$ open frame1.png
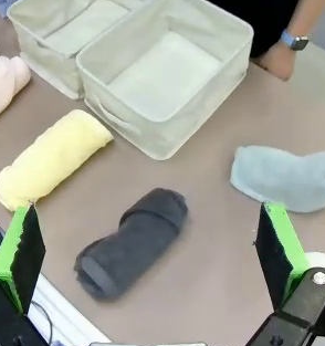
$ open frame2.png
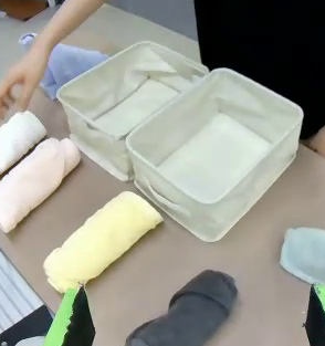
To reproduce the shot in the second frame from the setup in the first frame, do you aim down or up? up
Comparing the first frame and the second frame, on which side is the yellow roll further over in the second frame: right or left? right
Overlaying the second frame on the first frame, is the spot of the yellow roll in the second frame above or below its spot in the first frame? below
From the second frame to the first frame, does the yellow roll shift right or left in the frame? left
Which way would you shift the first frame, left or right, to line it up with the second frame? right
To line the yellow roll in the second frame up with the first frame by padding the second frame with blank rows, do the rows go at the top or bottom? bottom
